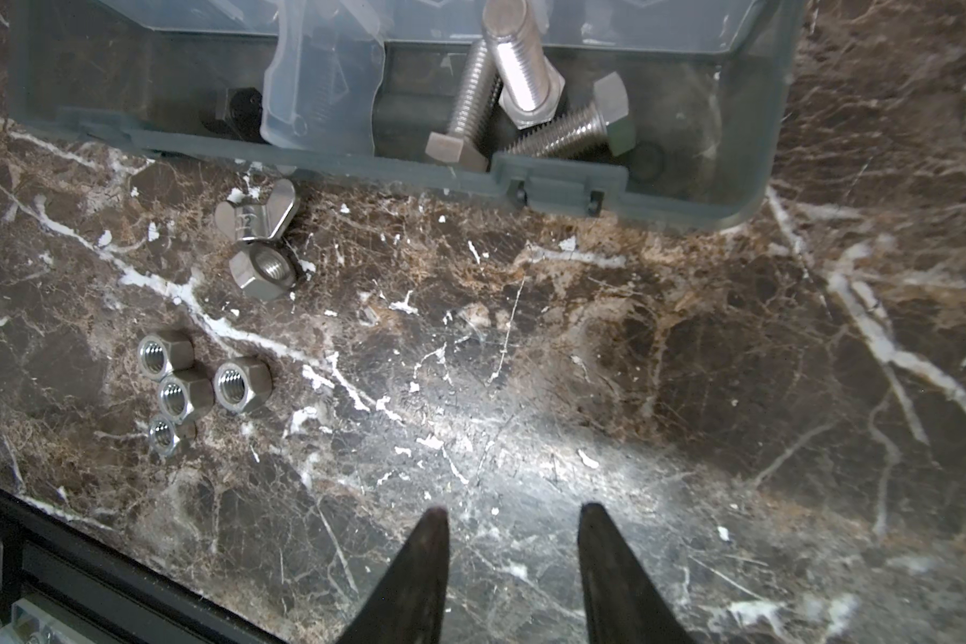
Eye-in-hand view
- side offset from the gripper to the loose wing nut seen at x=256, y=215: Left: 120 mm
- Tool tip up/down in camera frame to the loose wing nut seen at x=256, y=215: Up
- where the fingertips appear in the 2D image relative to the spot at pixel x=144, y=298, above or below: Below
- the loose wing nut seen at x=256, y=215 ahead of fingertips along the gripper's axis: 115 mm
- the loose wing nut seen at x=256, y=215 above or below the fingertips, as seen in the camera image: Above
